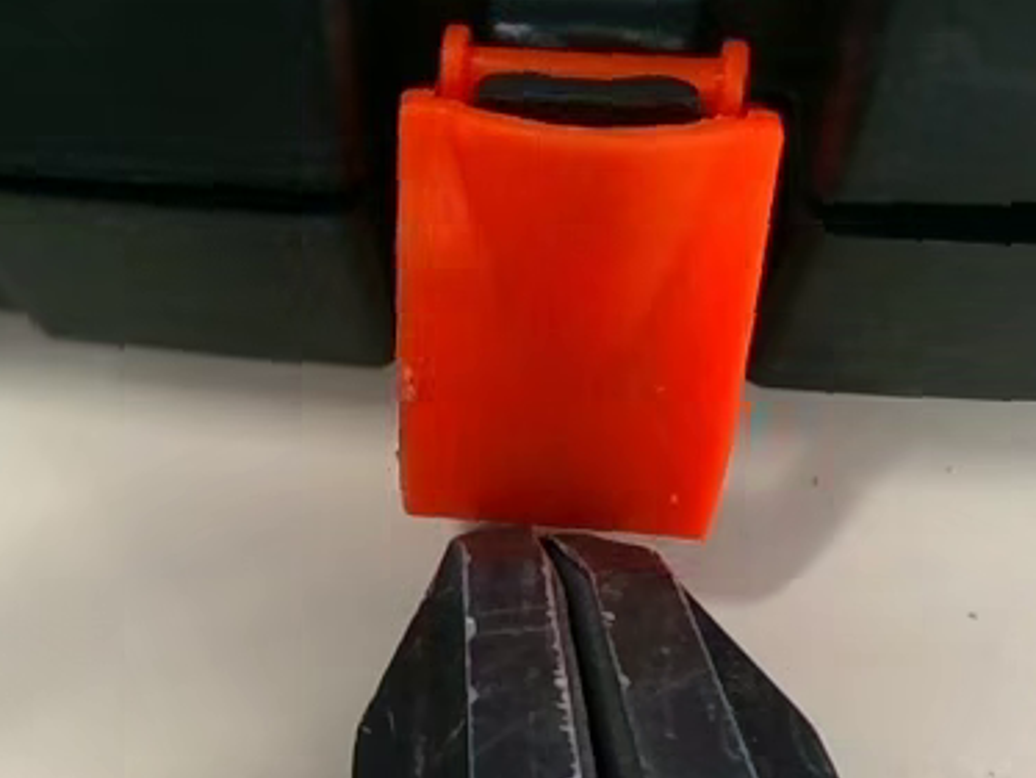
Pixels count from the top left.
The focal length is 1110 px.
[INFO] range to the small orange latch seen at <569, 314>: 7.9 centimeters
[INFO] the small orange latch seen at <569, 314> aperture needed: 2.6 centimeters
